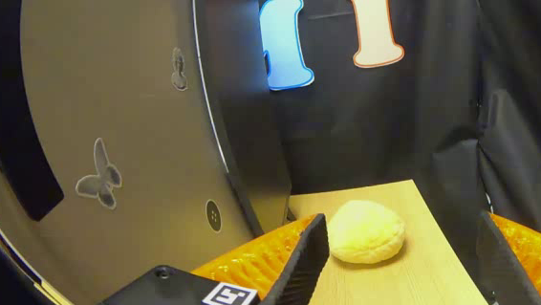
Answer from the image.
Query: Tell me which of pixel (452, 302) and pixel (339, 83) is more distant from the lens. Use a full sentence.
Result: In this photo, of pixel (452, 302) and pixel (339, 83), the more distant one is pixel (339, 83).
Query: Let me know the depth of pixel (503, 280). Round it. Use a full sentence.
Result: Measured from the camera, pixel (503, 280) is 8 centimetres away.
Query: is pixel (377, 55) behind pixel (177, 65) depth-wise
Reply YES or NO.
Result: YES
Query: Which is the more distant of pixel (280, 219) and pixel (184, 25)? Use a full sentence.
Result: Comparing pixel (280, 219) with pixel (184, 25), the object at greater depth is pixel (280, 219).
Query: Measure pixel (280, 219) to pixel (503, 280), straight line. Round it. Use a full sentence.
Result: The vector from pixel (280, 219) to pixel (503, 280) has a length of 50 centimetres.
